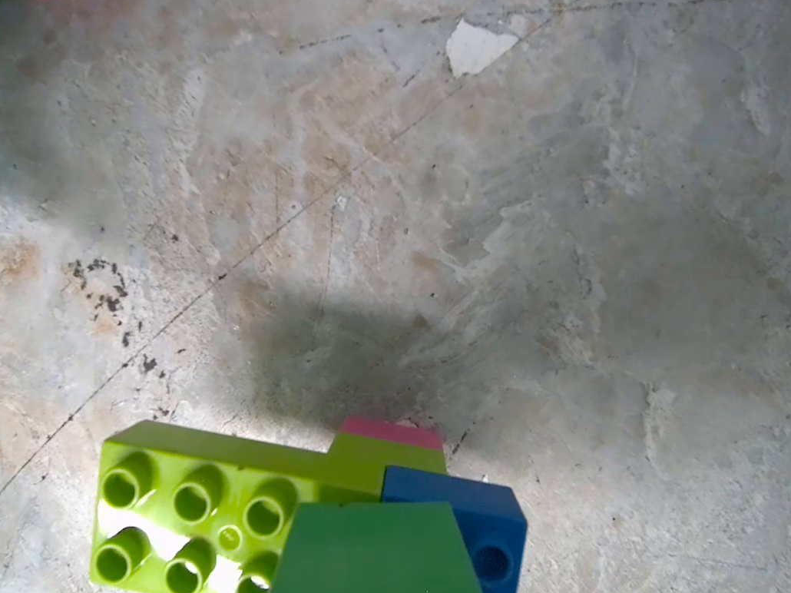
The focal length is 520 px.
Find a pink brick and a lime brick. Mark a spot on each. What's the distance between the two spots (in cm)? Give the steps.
Pink brick: at (390, 433), depth ≈ 15.5 cm
Lime brick: at (186, 514), depth ≈ 11.6 cm
Offset across the image ≈ 4.9 cm
Depth offset = 15.5 - 11.6 = 3.9 cm
Distance = √(offset across the image² + depth offset²) = √(4.9² + 3.9²) = 6.3 cm
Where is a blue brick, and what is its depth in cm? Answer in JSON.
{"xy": [490, 537], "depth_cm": 11.4}
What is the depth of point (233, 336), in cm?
16.7
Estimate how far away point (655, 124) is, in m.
0.157
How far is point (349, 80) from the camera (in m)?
0.159
